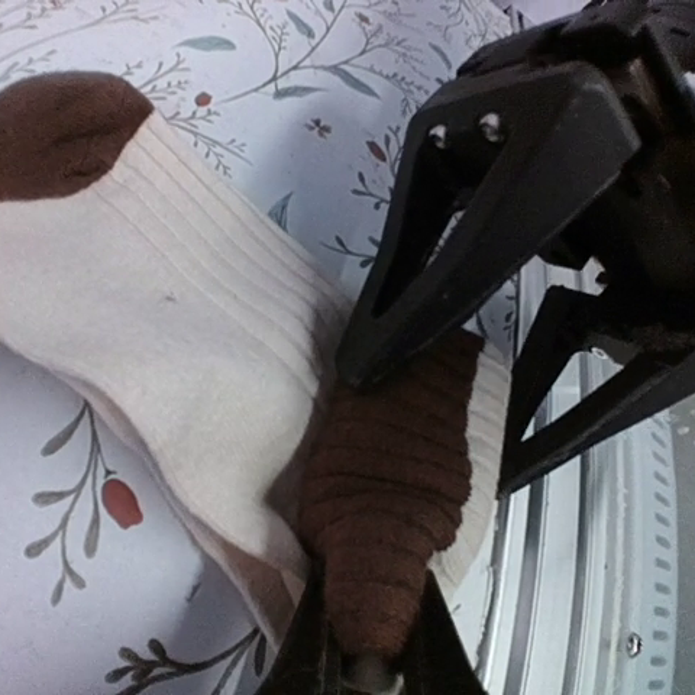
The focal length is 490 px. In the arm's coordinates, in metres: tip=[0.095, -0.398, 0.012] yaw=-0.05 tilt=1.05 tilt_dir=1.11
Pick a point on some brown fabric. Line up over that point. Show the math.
Brown fabric: pixel (51, 133)
Where the gripper would land: (336, 588)
Gap right in the picture ≈ -0.087 m
Gap up in the picture ≈ 0.085 m
Picture right, in the arm's axes = (cos(yaw), sin(yaw)) = (cos(-0.05), sin(-0.05)) = (0.999, -0.050)
Picture up, in the arm's axes = (-sin(yaw), cos(yaw)) = (0.050, 0.999)
Move = gap right × picture right + gap up × picture up = -0.087 × (0.999, -0.050) + 0.085 × (0.050, 0.999) = (-0.083, 0.089) m
Target = tip + move = (0.095, -0.398) + (-0.083, 0.089) = (0.012, -0.309) m
Distance to move = √((-0.083)² + 0.089²) = 0.122 m
Lined up before the move (within 0.02 m)? 0.122 ≥ 0.02, so no
